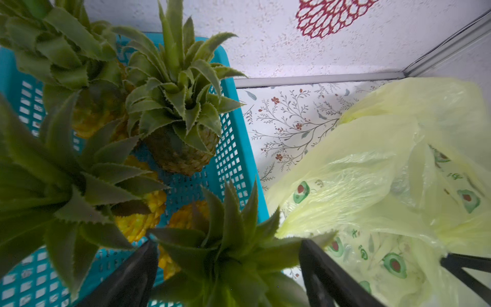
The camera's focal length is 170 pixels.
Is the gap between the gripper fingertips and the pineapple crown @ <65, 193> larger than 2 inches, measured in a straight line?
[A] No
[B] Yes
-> [B] Yes
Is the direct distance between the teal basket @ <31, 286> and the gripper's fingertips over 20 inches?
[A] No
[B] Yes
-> [A] No
